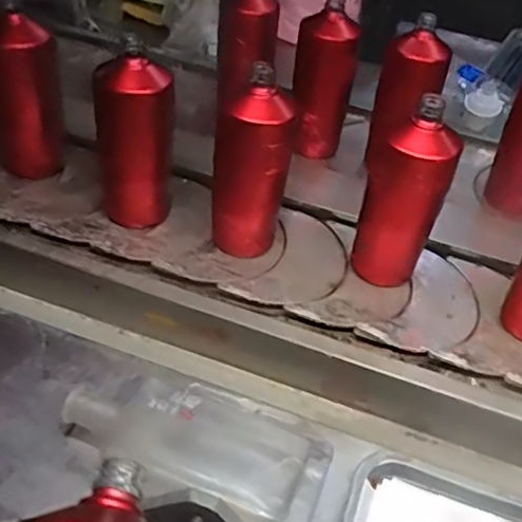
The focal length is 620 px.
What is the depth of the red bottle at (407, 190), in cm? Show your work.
Endpoints: (442, 97), (367, 283)
True size ≈ 21.3 cm
Size in the image = √((442 - 367)² + (283 - 97)²) = 201 px
Distance = focal length · true size / size in the image = 620 · 21.3 / 201 = 65.7 cm
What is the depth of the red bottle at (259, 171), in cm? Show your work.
Endpoints: (269, 63), (235, 255)
True size ≈ 21.5 cm
Size in the image = √((269 - 235)² + (255 - 63)²) = 195 px
Distance = focal length · true size / size in the image = 620 · 21.5 / 195 = 68.4 cm
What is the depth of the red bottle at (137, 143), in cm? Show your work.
Endpoints: (132, 34), (132, 229)
True size ≈ 22.4 cm
Size in the image = 229 - 34 = 195 px
Distance = focal length · true size / size in the image = 620 · 22.4 / 195 = 71.2 cm
